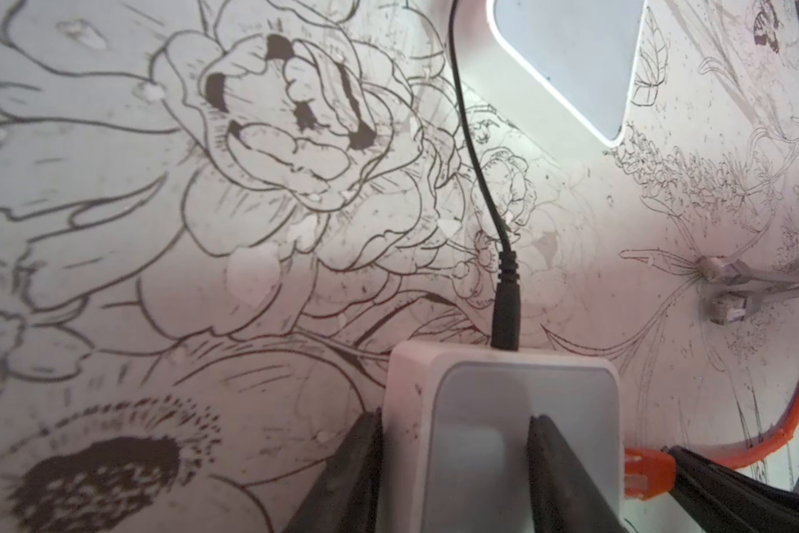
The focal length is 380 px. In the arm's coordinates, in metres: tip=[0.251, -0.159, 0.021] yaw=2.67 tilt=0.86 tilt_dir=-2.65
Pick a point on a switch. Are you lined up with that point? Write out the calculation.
Switch: at (497, 388)
Where the gripper would land, going straight down: (450, 441)
Error right in the image ≈ 0.005 m
Error up in the image ≈ 0.013 m
Image right, in the arm's axes = (cos(yaw), sin(yaw)) = (cos(2.67), sin(2.67)) = (-0.891, 0.454)
Image up, in the arm's axes = (-sin(yaw), cos(yaw)) = (-0.454, -0.891)
Move = error right * image right + error up * image up = 0.005 * (-0.891, 0.454) + 0.013 * (-0.454, -0.891) = (-0.010, -0.009) m
Goal = tip + move = (0.251, -0.159) + (-0.010, -0.009) = (0.241, -0.168) m
Distance to move = sqrt((-0.010)^2 + (-0.009)^2) = 0.013 m
Lined up (within 0.02 m)? 0.013 < 0.02, so yes
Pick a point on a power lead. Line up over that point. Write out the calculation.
Power lead: at (505, 300)
Where the gripper would land, going straight down: (450, 441)
Error right in the image ≈ 0.022 m
Error up in the image ≈ 0.032 m
Image right, in the arm's axes = (cos(yaw), sin(yaw)) = (cos(2.67), sin(2.67)) = (-0.891, 0.454)
Image up, in the arm's axes = (-sin(yaw), cos(yaw)) = (-0.454, -0.891)
Move = error right * image right + error up * image up = 0.022 * (-0.891, 0.454) + 0.032 * (-0.454, -0.891) = (-0.034, -0.019) m
Goal = tip + move = (0.251, -0.159) + (-0.034, -0.019) = (0.217, -0.178) m
Distance to move = sqrt((-0.034)^2 + (-0.019)^2) = 0.039 m
Lined up before moving (within 0.02 m)? 0.039 >= 0.02, so no
